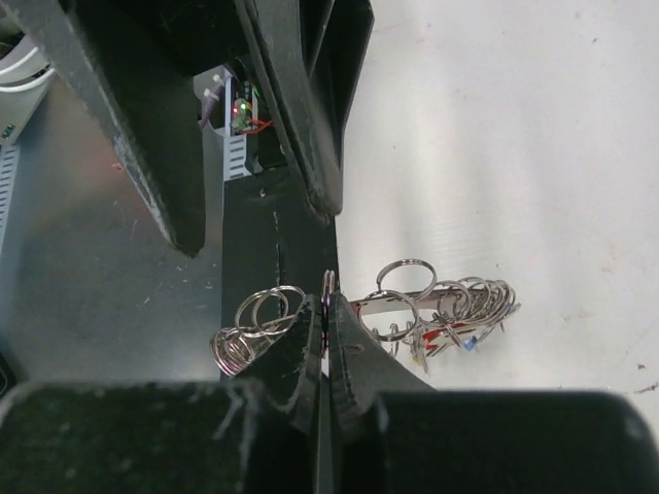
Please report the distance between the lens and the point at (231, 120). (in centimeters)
~53.2 centimeters
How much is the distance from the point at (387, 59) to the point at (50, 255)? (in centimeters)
~47.1 centimeters
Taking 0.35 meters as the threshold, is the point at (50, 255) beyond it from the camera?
Yep
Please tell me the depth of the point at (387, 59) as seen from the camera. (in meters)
~0.490 meters
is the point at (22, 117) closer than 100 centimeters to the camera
Yep
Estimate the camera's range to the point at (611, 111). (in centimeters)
~39.9 centimeters
